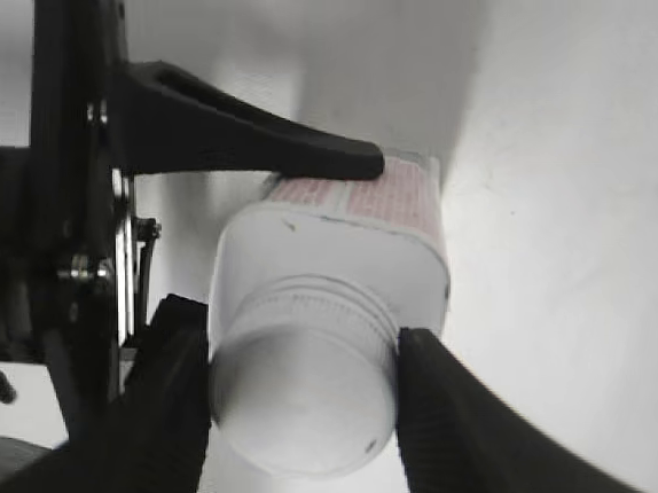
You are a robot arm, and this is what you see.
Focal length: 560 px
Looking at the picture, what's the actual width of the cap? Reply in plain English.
Somewhere near 3.6 cm.
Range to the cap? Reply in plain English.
10.8 cm or so.
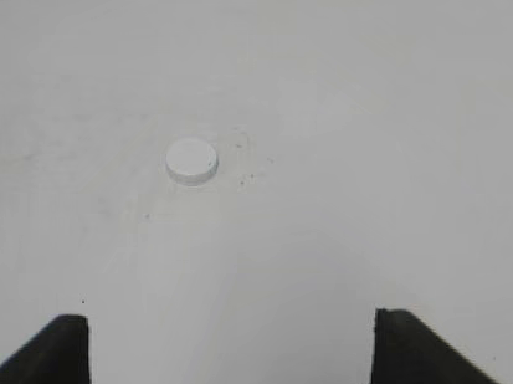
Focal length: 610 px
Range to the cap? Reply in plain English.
45.8 cm or so.
